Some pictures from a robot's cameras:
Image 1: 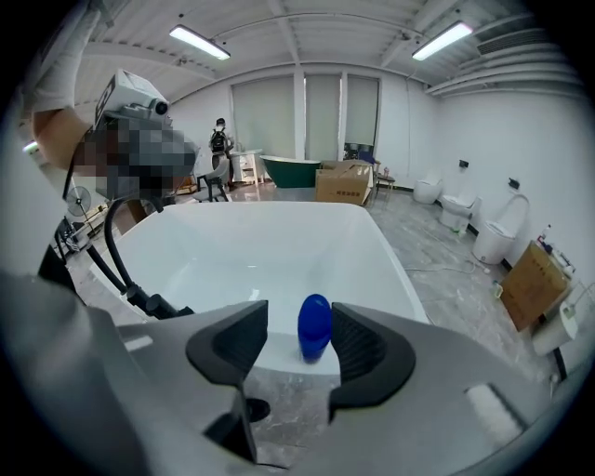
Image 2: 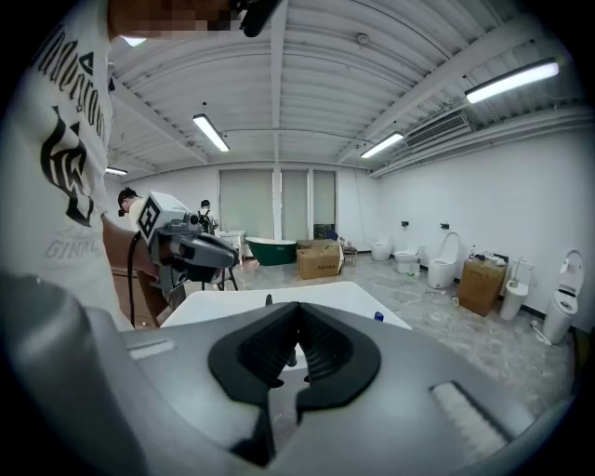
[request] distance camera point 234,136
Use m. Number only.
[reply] 2.51
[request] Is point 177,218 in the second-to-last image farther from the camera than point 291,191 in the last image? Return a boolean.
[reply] false
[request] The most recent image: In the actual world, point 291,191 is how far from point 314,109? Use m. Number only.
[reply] 2.41
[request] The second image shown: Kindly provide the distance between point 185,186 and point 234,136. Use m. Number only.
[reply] 2.37
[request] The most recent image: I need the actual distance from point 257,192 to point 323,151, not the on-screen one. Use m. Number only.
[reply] 2.18
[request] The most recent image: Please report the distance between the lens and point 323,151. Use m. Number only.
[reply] 3.43
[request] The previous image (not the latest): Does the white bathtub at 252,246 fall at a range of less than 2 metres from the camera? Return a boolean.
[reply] true
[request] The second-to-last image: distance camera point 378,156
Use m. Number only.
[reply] 2.87
